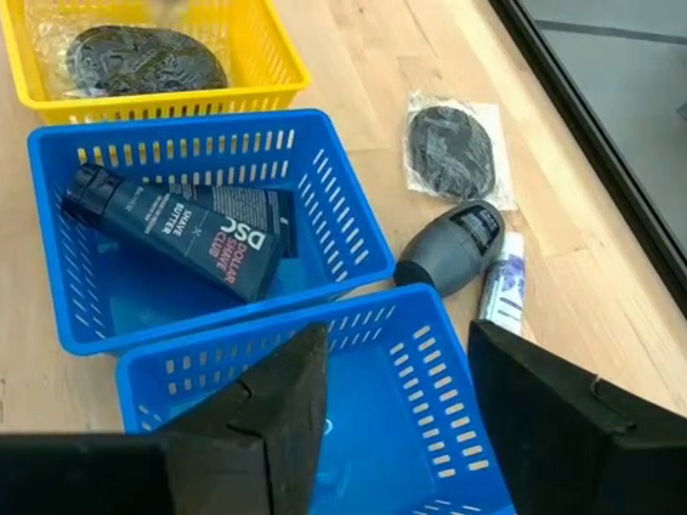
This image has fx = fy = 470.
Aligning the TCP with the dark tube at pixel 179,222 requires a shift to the left.
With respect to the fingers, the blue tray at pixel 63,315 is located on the left.
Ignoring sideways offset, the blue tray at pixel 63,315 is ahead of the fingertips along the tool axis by 6.3 cm.
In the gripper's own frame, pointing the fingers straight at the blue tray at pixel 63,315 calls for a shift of 12.2 cm left and 2.6 cm down.
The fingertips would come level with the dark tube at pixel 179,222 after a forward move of 11.8 cm.
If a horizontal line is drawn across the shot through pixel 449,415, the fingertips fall above it.
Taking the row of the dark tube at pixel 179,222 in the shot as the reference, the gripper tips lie below it.
